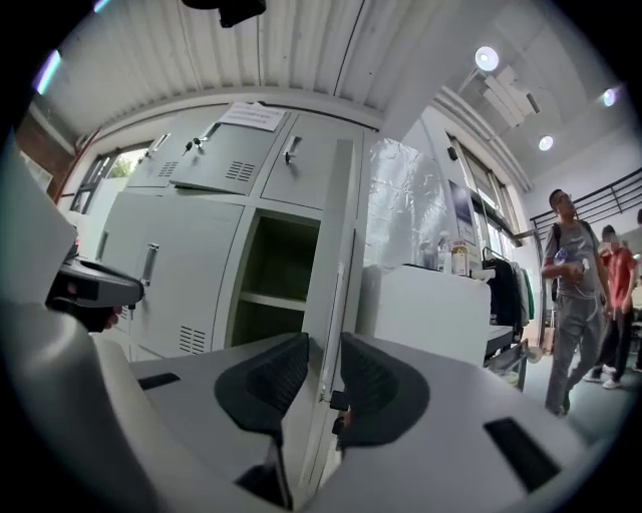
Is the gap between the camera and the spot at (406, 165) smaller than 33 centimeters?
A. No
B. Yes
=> A.
